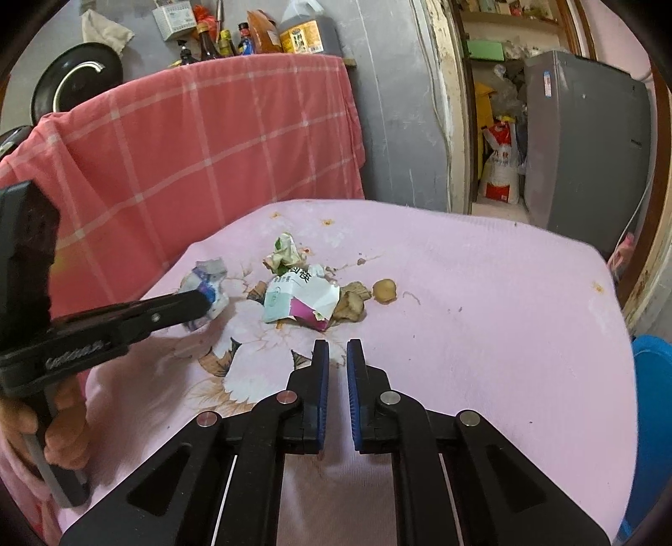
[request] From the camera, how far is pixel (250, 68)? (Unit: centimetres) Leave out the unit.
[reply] 26.8
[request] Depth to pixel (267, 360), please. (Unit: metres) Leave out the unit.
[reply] 0.140
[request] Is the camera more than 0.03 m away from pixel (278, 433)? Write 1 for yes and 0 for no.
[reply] 1
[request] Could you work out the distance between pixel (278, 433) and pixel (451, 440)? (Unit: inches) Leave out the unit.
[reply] 2.1
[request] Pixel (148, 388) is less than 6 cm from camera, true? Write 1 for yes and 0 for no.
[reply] 0
